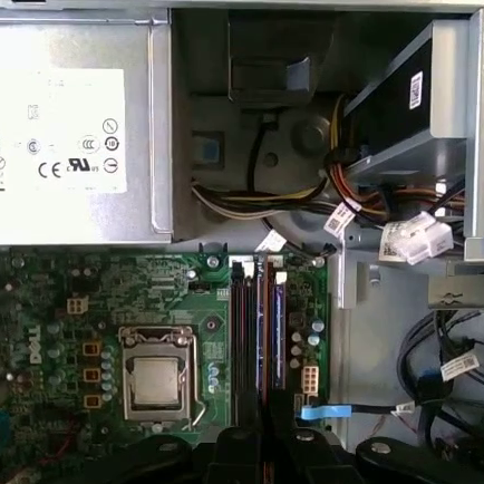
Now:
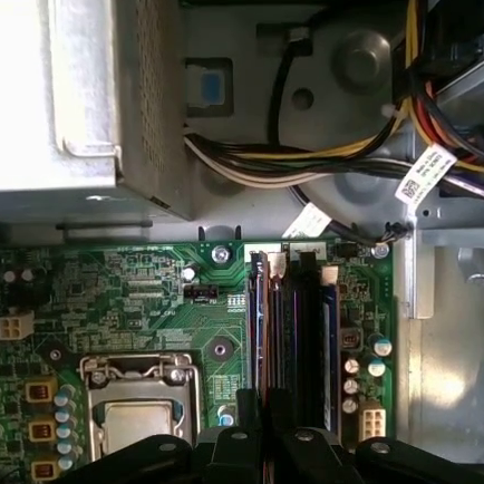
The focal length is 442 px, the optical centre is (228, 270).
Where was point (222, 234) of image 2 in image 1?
[214, 248]
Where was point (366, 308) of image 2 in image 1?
[309, 300]
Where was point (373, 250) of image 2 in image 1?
[313, 262]
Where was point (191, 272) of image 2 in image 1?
[193, 273]
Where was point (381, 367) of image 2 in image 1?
[317, 339]
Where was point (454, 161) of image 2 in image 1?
[360, 208]
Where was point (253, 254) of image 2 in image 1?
[234, 262]
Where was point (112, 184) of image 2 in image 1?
[169, 243]
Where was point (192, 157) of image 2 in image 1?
[196, 199]
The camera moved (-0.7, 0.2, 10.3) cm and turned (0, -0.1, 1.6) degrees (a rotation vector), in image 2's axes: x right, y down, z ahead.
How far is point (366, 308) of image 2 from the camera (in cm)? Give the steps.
Same point in image 1: (309, 300)
Lens distortion: small
Corrected for the turn = (309, 300) rotated by (0, 0.1, -1.6) degrees = (311, 298)
Disparity in x = 311 − 366 = -55 px
Pixels from centre = 311 − 228 = 83 px
Depth = (focal length × move right − pixels from centre × move ahead) ÷ disparity = (442 × (-0.7) − 83 × 10.3) ÷ (-55) = (-309.4 − 854.9) ÷ (-55) = -1164.3 ÷ (-55) = 21.2 cm
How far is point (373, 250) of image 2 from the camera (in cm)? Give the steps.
Same point in image 1: (313, 262)
Lens distortion: small
Corrected for the turn = (313, 262) rotated by (0, 0.1, -1.6) degrees = (314, 260)
Disparity in x = 314 − 373 = -59 px
Pixels from centre = 314 − 228 = 86 px
Depth = (focal length × move right − pixels from centre × move ahead) ÷ disparity = (442 × (-0.7) − 86 × 10.3) ÷ (-59) = (-309.4 − 885.8) ÷ (-59) = -1195.2 ÷ (-59) = 20.3 cm
